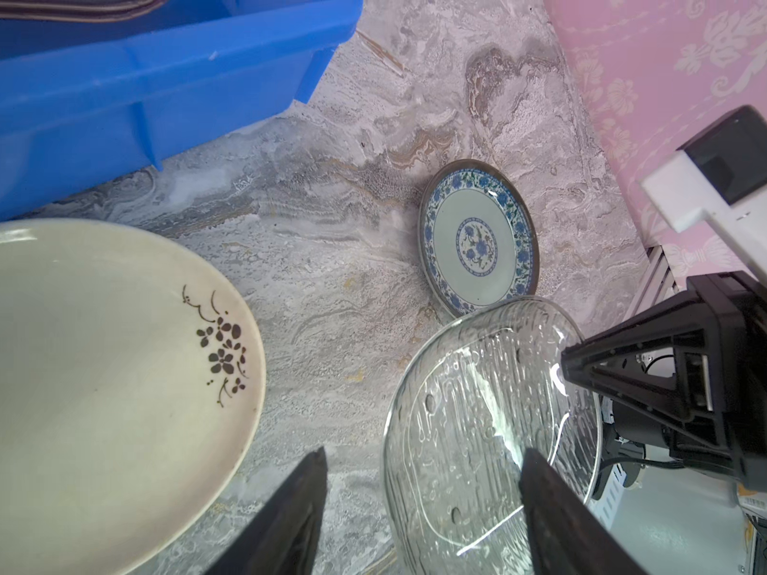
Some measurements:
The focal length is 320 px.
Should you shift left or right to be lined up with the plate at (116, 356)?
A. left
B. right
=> A
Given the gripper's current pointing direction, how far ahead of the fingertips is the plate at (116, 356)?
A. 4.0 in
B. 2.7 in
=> B
